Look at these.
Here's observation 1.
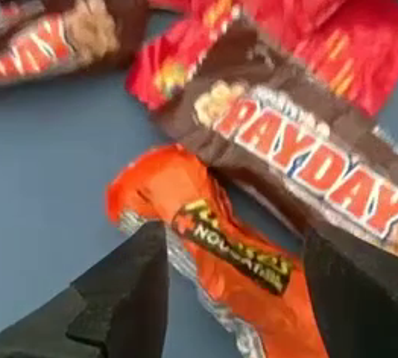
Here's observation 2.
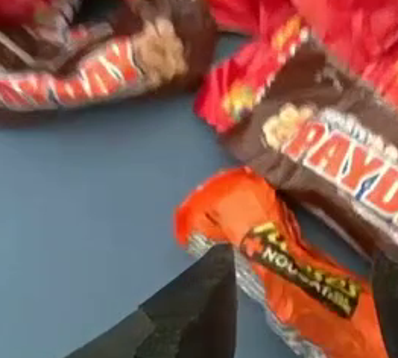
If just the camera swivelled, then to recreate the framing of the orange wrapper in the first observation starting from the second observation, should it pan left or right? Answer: Right.
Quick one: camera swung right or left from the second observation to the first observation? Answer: Right.
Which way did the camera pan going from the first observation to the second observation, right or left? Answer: Left.
